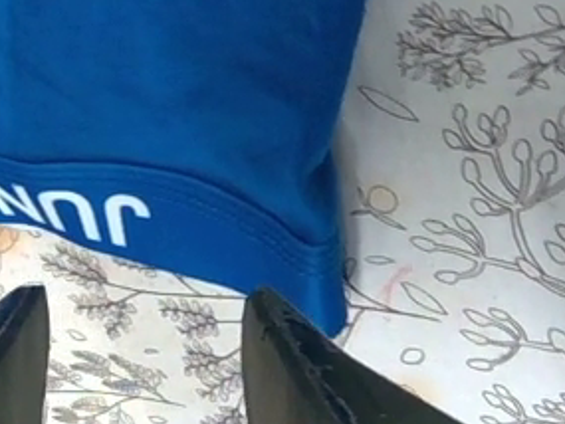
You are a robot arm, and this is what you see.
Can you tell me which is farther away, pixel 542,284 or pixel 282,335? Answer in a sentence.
Between pixel 282,335 and pixel 542,284, the one that lies farther from the camera is pixel 542,284.
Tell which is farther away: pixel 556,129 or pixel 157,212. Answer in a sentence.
Looking at pixel 556,129 and pixel 157,212, the one further back is pixel 157,212.
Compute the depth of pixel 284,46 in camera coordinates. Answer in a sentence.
Pixel 284,46 lies at roughly 18.0cm from the camera.
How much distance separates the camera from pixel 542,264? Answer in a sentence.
The estimated depth of pixel 542,264 from the camera is 18.8cm.
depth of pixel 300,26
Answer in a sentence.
The camera is separated from pixel 300,26 by 17.7cm.
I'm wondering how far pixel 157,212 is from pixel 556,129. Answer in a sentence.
Between pixel 556,129 and pixel 157,212, the distance is 9.4cm.
